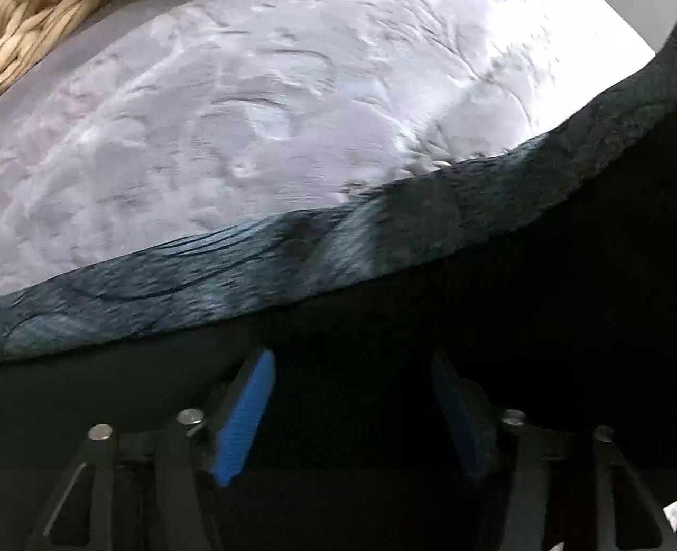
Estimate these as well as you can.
Distance, the lilac bedspread @ 243,118 to the spot at 499,103, in centimeters? Leave out the unit.
Answer:
16.9
Could you estimate how much farther the lilac bedspread @ 243,118 is from the camera than the spot at 271,418, in centimeters? Leave out the unit.
Answer:
2.9
i need the depth for the spot at 499,103
Give it in centimeters. Leave out the unit.
Answer:
18.4
At what distance from the camera does the spot at 381,95 appear, in centimeters? Leave out the unit.
Answer:
17.2
How far back from the lens is the spot at 145,311, in centimeters? Leave out the unit.
Answer:
13.5
depth from camera for the spot at 123,186
Give it in centimeters. Leave out the unit.
Answer:
14.4
what depth is the spot at 206,60 at
Give it in centimeters. Leave out the unit.
Answer:
16.7
